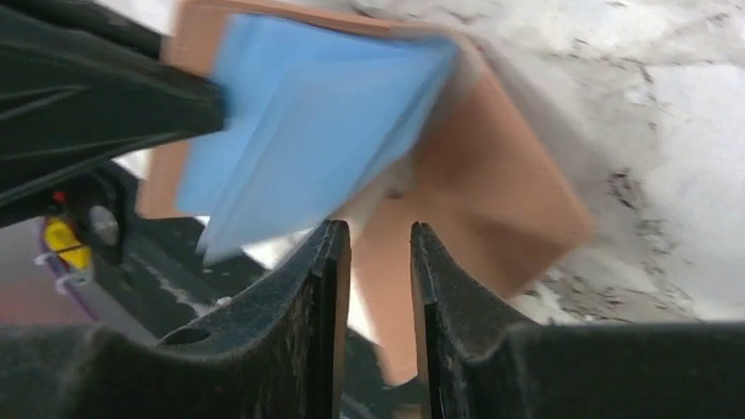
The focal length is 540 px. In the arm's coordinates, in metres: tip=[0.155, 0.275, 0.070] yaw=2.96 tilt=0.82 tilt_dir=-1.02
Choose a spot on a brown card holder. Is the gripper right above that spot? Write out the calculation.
Brown card holder: pixel (487, 189)
Where the gripper would land: (464, 185)
Gap right in the picture ~ 0.008 m
Gap up in the picture ~ -0.001 m
Picture right, in the arm's axes = (cos(yaw), sin(yaw)) = (cos(2.96), sin(2.96)) = (-0.984, 0.181)
Picture up, in the arm's axes = (-sin(yaw), cos(yaw)) = (-0.181, -0.984)
Move = gap right * picture right + gap up * picture up = 0.008 * (-0.984, 0.181) + (-0.001) * (-0.181, -0.984) = (-0.008, 0.002) m
Target = tip + move = (0.155, 0.275) + (-0.008, 0.002) = (0.147, 0.277) m
Distance to move = sqrt((-0.008)**2 + 0.002**2) = 0.008 m
Lined up (within 0.02 m)? 0.008 < 0.02, so yes
